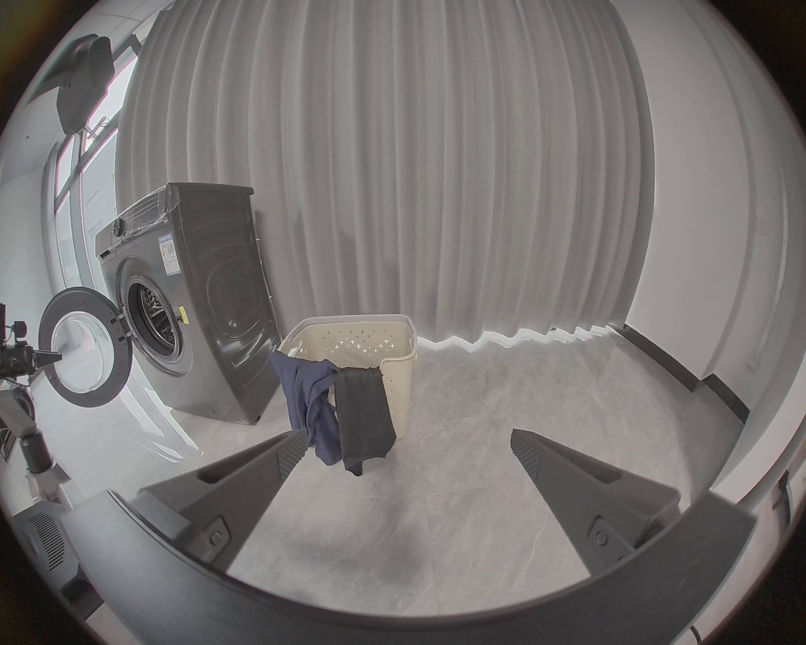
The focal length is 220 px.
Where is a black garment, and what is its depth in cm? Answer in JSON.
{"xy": [362, 412], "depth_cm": 51.9}
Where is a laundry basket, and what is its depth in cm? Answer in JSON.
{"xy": [369, 344], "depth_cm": 76.6}
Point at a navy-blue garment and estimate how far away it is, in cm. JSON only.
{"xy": [305, 395], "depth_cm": 48.5}
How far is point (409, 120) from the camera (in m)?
0.684
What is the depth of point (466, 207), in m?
0.882
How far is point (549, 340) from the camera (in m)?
1.203
